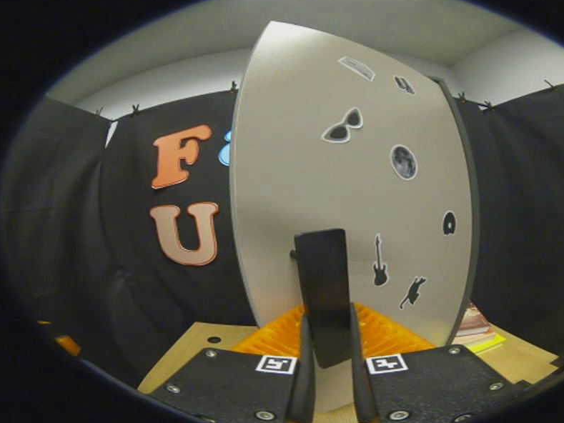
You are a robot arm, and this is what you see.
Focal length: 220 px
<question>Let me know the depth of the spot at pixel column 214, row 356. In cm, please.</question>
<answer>6.7</answer>
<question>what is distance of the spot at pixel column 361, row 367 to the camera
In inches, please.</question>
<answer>2.2</answer>
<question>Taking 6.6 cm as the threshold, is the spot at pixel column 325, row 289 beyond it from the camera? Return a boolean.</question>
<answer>True</answer>
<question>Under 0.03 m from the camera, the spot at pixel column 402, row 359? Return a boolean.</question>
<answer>False</answer>
